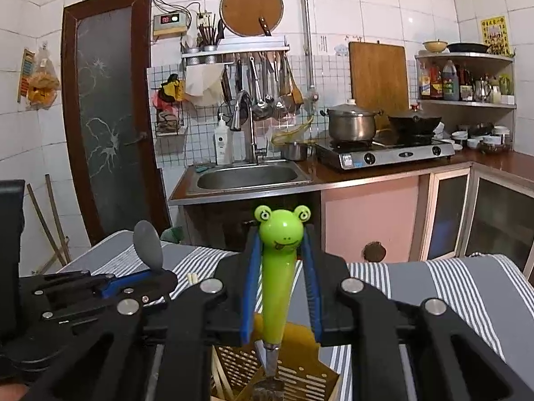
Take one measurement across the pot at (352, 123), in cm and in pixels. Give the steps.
Actual span ≈ 20.5 cm
Edges: (346, 102), (361, 141)
Apparent span = √((361 - 346)² + (141 - 102)²) = 42 px
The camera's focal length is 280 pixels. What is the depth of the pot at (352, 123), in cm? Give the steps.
Distance from the camera = focal length × actual span / apparent span = 280 × 20.5 / 42 = 136.7 cm
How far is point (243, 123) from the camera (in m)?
1.522
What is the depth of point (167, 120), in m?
1.316
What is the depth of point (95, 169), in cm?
148.0
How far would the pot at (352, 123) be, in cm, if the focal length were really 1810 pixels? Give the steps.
Distance from the camera = focal length × actual span / apparent span = 1810 × 20.5 / 42 = 883.5 cm
